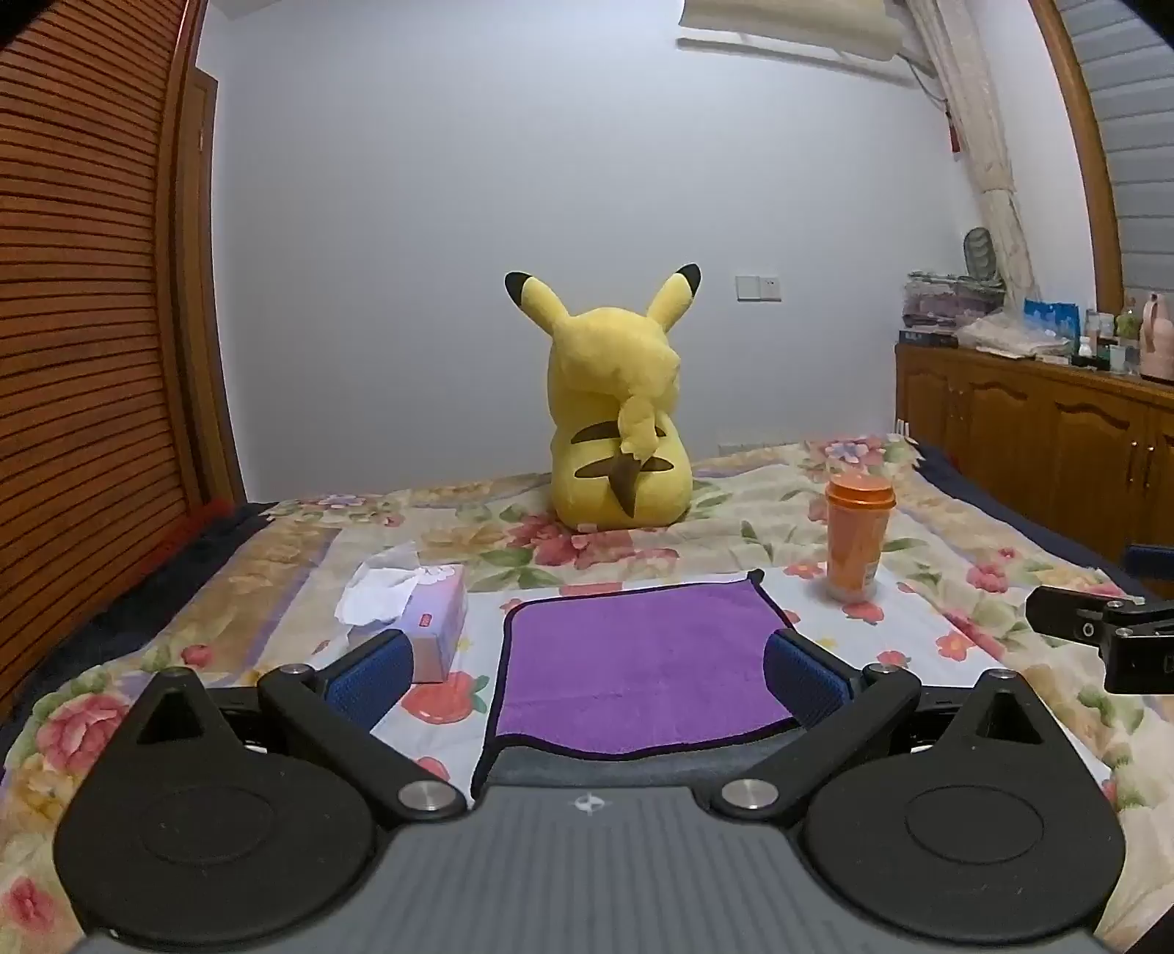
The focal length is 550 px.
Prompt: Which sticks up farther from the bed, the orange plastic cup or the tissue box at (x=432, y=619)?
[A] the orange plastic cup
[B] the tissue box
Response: [A]

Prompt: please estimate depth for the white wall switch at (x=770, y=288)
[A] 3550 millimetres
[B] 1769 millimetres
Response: [B]

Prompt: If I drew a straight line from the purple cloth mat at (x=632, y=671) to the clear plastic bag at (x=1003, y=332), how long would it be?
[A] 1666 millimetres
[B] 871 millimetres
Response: [A]

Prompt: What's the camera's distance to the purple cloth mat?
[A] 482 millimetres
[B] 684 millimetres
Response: [A]

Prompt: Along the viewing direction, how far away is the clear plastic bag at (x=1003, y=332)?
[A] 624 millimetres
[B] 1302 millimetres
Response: [B]

